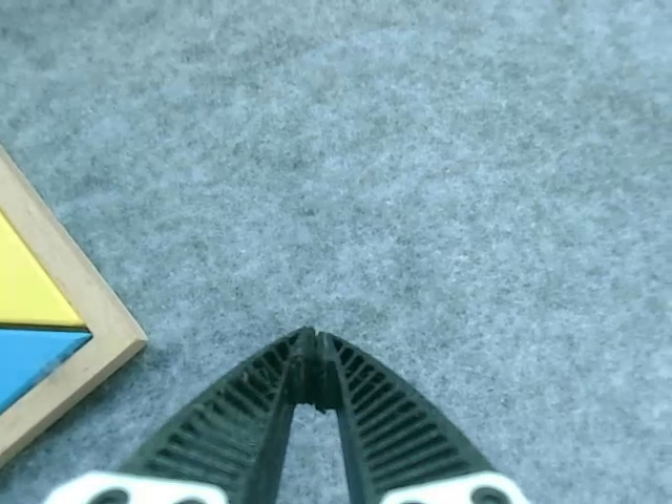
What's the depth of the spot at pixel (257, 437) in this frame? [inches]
About 3.4 in from the camera.
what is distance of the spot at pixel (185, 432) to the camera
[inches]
The camera is 3.4 in from the spot at pixel (185, 432).
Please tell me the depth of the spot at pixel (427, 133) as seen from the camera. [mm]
The camera is 160 mm from the spot at pixel (427, 133).
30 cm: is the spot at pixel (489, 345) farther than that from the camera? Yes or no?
No.
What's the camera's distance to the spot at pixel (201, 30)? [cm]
The camera is 17.5 cm from the spot at pixel (201, 30).
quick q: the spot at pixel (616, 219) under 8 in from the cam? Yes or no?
Yes.
